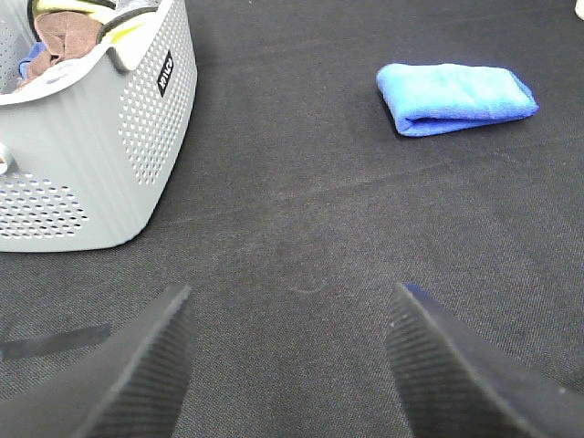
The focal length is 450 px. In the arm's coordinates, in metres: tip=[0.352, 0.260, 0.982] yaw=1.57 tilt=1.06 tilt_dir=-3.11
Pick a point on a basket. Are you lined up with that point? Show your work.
Basket: at (110, 155)
Going straight down, the gripper lands: below the picture
Offset right in the picture ≈ -0.156 m
Offset up in the picture ≈ 0.223 m
Picture right, in the arm's axes = (cos(yaw), sin(yaw)) = (cos(1.57), sin(1.57)) = (0.001, 1.000)
Picture up, in the arm's axes = (-sin(yaw), cos(yaw)) = (-1.000, 0.001)
Move = offset right · picture right + offset up · picture up = -0.156 · (0.001, 1.000) + 0.223 · (-1.000, 0.001) = (-0.223, -0.156) m
New position = tip + move = (0.352, 0.260) + (-0.223, -0.156) = (0.129, 0.104) m
Distance to move = √((-0.223)² + (-0.156)²) = 0.272 m
Lined up (within 0.02 m)? 0.272 ≥ 0.02, so no
